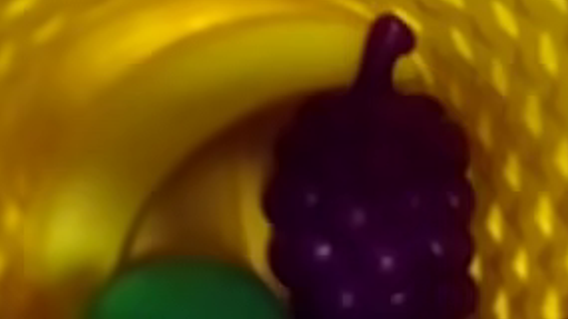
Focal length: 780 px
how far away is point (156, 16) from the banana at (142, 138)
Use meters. 0.037
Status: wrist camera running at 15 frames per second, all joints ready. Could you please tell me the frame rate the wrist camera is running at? The wrist camera is running at 15 frames per second.
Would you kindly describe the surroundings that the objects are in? The objects appear to be inside a yellow container with a woven-looking texture.
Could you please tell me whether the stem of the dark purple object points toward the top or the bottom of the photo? The stem points toward the top of the photo.
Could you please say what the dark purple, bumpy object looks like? It looks like a bunch of grapes, possibly a toy one.
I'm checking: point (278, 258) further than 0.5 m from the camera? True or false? false
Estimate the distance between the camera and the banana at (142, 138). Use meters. 0.225
